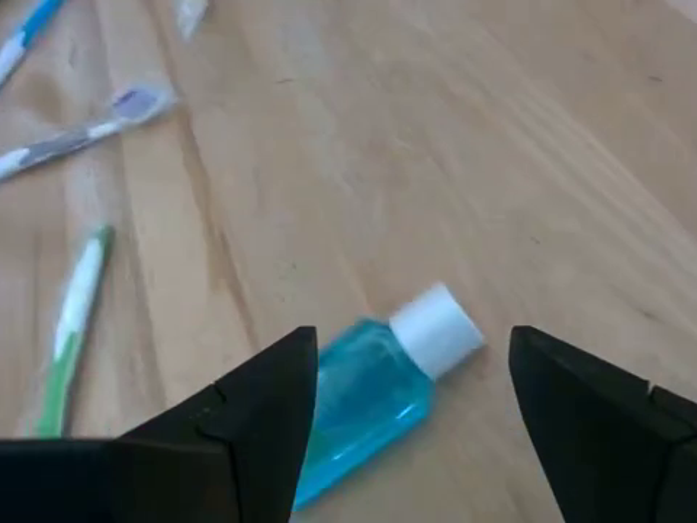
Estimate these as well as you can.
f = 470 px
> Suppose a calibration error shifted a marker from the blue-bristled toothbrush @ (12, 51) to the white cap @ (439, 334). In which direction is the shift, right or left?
Right
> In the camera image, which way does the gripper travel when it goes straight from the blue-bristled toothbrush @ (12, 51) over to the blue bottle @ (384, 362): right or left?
Right
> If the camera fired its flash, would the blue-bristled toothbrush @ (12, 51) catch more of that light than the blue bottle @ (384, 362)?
No
